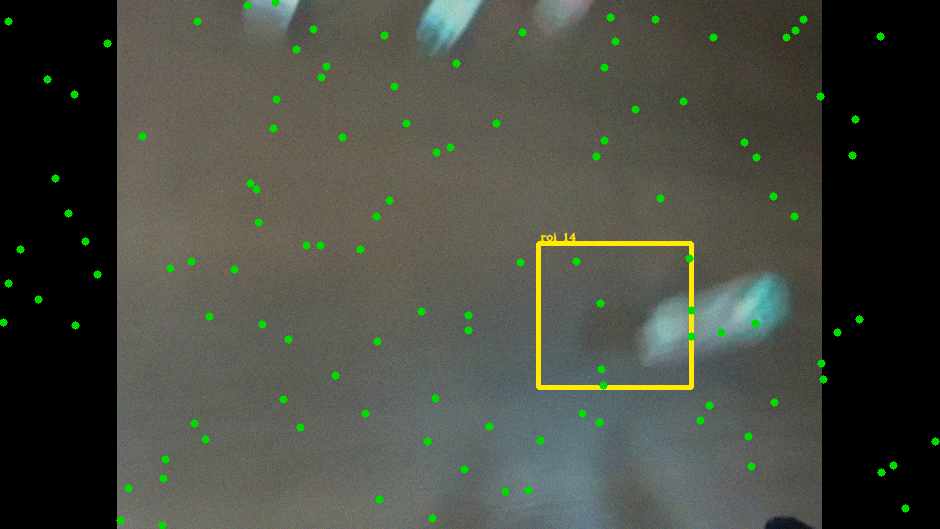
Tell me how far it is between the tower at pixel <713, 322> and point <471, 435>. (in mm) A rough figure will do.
Approximately 183mm.

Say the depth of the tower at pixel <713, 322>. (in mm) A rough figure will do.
I'd say 482mm.

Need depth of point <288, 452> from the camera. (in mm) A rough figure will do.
The camera is 368mm from point <288, 452>.

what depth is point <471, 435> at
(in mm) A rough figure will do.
428mm.

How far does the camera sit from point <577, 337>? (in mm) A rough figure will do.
I'd say 495mm.

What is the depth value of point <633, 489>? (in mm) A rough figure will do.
Around 475mm.

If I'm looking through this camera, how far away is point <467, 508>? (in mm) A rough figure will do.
409mm.

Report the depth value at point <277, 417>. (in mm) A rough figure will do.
That's 372mm.

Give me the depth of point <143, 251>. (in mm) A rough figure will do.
Roughly 367mm.

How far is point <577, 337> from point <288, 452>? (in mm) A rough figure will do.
That's roughly 220mm.

